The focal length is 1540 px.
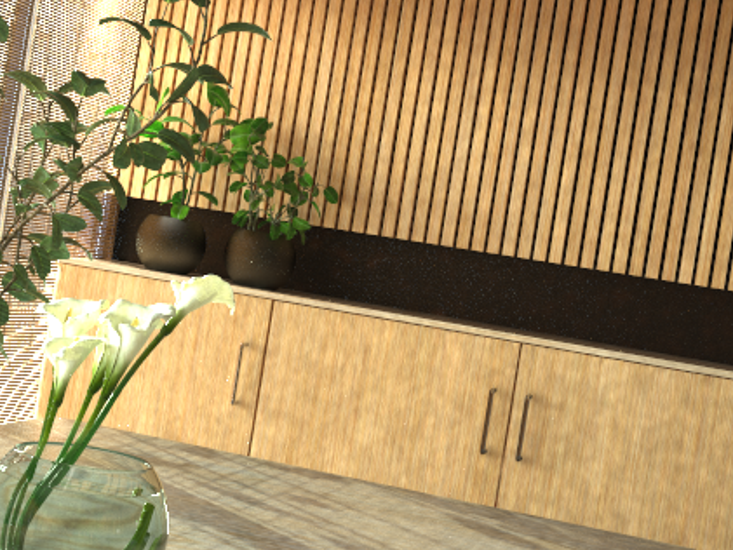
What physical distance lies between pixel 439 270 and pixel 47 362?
6.99 ft

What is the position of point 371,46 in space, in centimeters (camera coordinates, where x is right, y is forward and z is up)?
(3, 821, 122)

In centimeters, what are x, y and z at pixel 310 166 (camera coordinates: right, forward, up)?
(-30, 827, 58)

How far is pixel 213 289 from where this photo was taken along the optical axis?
2396 millimetres

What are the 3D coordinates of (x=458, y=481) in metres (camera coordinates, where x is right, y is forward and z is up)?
(0.43, 7.46, -0.98)

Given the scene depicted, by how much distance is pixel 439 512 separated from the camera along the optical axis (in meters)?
3.93

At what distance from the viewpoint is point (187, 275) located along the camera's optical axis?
8047 mm

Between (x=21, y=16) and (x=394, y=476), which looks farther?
(x=394, y=476)

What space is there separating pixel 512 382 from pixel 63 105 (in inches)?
99.2

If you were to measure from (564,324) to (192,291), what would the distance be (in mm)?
5929

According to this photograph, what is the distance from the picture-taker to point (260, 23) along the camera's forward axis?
8353 mm

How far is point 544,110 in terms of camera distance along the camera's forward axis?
8.01 meters

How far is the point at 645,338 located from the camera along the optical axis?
8074 millimetres

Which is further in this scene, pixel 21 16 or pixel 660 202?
pixel 660 202

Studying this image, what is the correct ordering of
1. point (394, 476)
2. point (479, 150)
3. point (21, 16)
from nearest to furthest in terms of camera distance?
point (21, 16) < point (394, 476) < point (479, 150)

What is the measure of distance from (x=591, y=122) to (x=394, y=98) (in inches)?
40.4

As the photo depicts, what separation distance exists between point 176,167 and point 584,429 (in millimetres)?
2668

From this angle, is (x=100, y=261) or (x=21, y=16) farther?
(x=100, y=261)

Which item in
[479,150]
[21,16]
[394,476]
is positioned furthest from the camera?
[479,150]

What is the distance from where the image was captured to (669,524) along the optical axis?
7.25 m

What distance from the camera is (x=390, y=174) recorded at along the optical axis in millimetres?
8379

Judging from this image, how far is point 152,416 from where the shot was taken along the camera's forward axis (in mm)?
7802

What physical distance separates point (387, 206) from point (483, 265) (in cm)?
60
